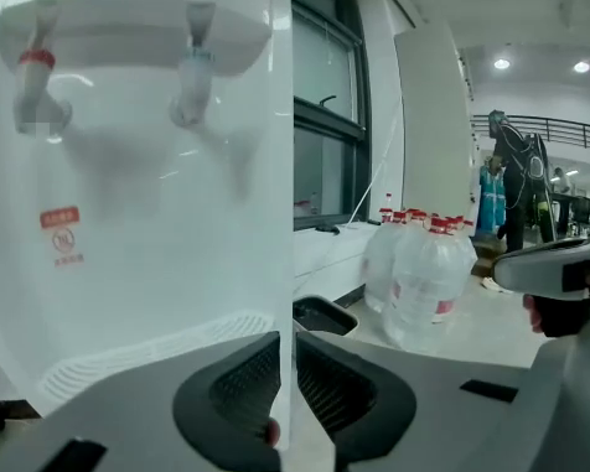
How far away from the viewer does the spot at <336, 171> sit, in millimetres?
1408 millimetres
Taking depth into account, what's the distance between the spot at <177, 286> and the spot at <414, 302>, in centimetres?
73.6 centimetres
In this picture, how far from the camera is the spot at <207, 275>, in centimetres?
15.9 centimetres
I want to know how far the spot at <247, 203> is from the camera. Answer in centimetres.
17.1 centimetres
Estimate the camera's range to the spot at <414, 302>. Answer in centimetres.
60.2 centimetres
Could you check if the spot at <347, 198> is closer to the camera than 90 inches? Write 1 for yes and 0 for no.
1
